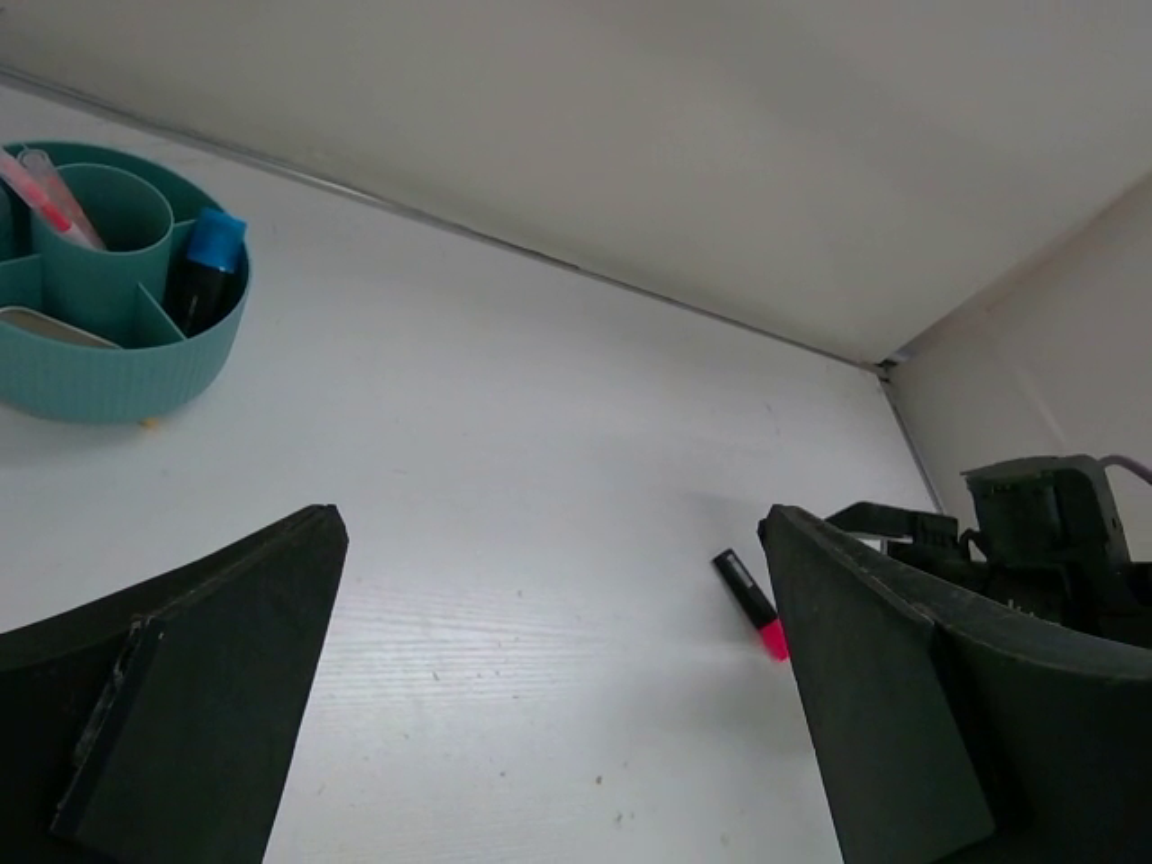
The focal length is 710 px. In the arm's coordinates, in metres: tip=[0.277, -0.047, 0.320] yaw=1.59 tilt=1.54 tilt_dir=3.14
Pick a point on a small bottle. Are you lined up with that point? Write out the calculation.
Small bottle: at (193, 296)
Spot straight below the gripper: (265, 787)
Gap right in the picture ≈ -0.116 m
Gap up in the picture ≈ 0.241 m
Picture right, in the arm's axes = (cos(yaw), sin(yaw)) = (cos(1.59), sin(1.59)) = (-0.019, 1.000)
Picture up, in the arm's axes = (-sin(yaw), cos(yaw)) = (-1.000, -0.019)
Move = gap right * picture right + gap up * picture up = -0.116 * (-0.019, 1.000) + 0.241 * (-1.000, -0.019) = (-0.239, -0.121) m
Target = tip + move = (0.277, -0.047) + (-0.239, -0.121) = (0.038, -0.168) m
Length of the move = sqrt((-0.239)^2 + (-0.121)^2) = 0.268 m
Lined up (within 0.02 m)? 0.268 >= 0.02, so no
